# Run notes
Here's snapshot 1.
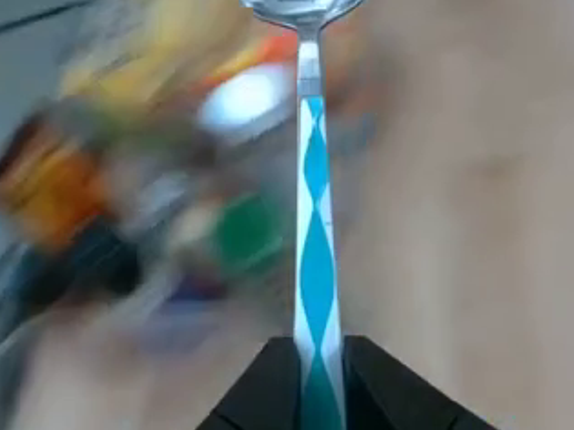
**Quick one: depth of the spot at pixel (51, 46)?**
257.2 cm

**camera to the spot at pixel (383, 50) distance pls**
49.3 cm

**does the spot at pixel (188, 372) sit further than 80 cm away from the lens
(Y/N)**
N

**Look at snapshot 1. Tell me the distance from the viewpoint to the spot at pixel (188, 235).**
36.6 cm

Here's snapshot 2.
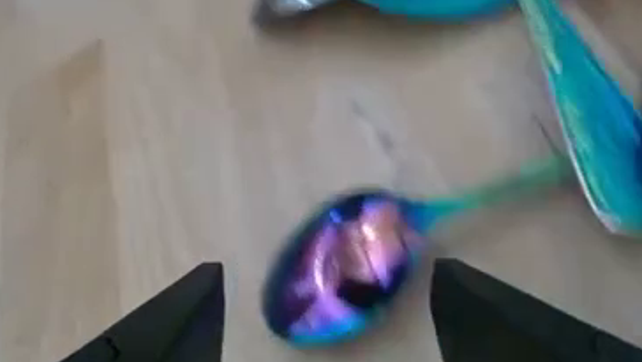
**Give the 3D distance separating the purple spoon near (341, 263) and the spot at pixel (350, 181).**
2.9 cm

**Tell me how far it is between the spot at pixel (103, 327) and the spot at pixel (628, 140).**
14.0 cm

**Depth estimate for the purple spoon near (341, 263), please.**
12.9 cm

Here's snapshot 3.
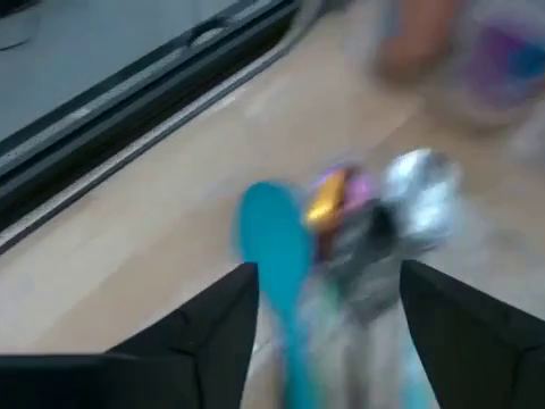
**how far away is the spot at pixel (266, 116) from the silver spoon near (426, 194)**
11.5 cm

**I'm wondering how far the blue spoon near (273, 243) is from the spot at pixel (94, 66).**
159.2 cm

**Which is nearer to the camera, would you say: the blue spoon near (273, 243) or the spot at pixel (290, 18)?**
the blue spoon near (273, 243)

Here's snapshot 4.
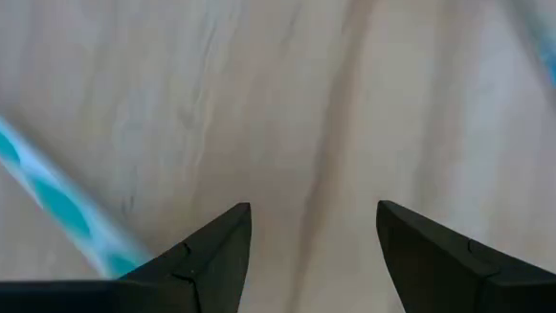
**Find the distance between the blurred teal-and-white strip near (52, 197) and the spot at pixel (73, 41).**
5.8 cm

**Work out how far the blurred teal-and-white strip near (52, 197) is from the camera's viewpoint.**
10.0 cm

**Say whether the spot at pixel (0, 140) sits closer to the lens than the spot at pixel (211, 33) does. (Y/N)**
Y

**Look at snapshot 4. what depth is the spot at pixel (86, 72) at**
11.5 cm

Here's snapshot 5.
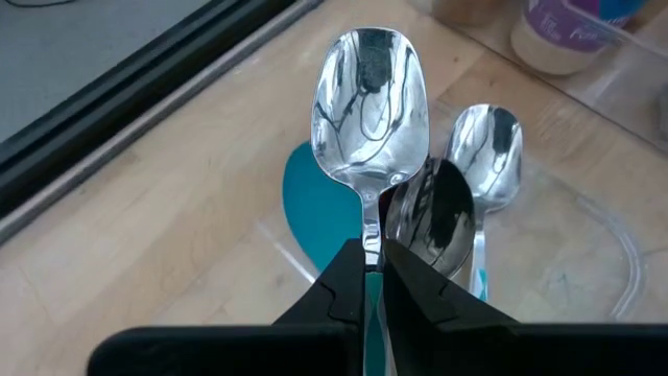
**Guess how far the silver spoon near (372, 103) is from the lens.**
11.2 cm

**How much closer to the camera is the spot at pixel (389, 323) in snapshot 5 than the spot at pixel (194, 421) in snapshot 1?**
26.5 cm

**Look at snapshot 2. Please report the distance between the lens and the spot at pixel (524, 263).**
12.5 cm

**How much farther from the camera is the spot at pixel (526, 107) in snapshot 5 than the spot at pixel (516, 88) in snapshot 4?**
3.4 cm

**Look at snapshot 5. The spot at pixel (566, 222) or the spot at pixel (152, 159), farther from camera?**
the spot at pixel (152, 159)

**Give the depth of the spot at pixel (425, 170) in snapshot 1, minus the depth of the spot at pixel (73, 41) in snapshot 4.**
29.1 cm

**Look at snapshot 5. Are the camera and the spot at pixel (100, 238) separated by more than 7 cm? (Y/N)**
Y

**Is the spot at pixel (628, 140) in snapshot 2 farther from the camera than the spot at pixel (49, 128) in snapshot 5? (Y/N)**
N

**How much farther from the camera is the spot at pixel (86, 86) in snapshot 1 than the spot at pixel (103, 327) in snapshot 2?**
26.2 cm

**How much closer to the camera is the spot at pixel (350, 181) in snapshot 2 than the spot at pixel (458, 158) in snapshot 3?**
6.5 cm

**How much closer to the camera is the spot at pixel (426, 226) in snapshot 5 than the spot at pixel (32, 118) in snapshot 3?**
121.3 cm

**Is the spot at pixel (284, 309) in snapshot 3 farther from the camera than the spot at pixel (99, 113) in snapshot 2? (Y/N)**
N

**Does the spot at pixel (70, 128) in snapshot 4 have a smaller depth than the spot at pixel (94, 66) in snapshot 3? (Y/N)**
Y

